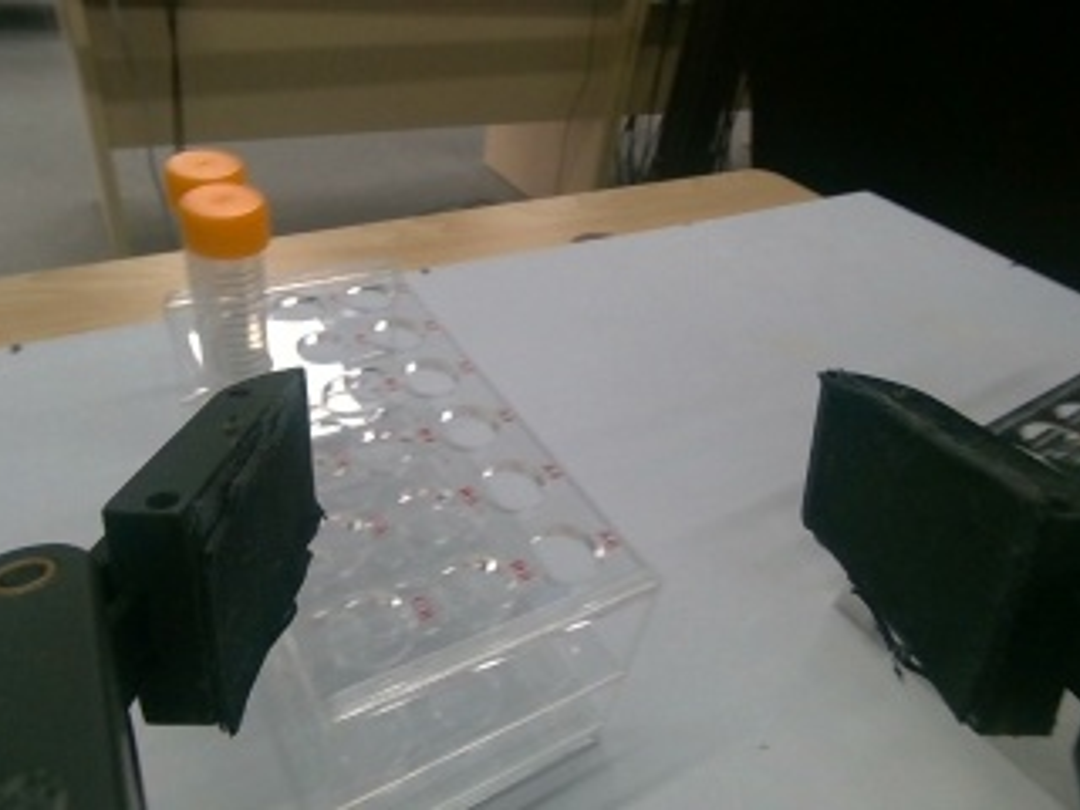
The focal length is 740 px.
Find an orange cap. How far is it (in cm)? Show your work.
Location: (221, 210)
Endpoints: (180, 221), (268, 221)
Apparent size = 268 − 180 = 88 px
Actual size ≈ 2.1 cm
Depth = focal length × actual size ÷ apparent size = 740 × 2.1 ÷ 88 = 17.7 cm
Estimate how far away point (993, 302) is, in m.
0.458
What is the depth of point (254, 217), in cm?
17.8
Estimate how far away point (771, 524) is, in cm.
28.4
